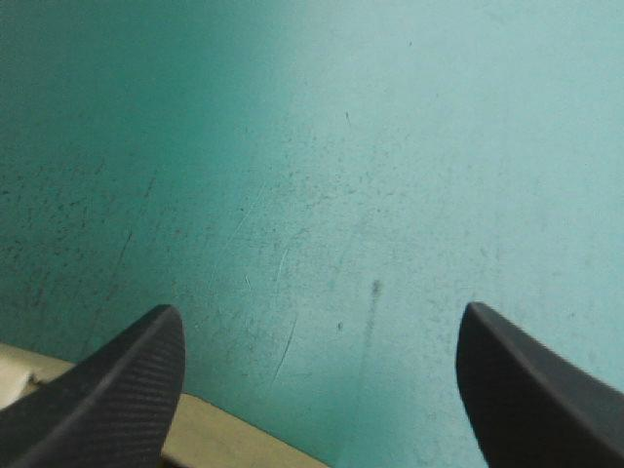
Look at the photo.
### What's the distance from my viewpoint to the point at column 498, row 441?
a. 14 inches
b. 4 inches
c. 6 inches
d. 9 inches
b. 4 inches

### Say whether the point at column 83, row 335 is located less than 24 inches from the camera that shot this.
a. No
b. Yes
b. Yes

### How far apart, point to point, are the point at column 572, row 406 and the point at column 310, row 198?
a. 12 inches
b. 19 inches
a. 12 inches

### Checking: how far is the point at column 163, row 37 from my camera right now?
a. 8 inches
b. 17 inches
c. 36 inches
b. 17 inches

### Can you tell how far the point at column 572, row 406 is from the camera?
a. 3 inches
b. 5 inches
a. 3 inches

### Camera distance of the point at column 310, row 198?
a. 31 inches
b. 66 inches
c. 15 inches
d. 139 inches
c. 15 inches

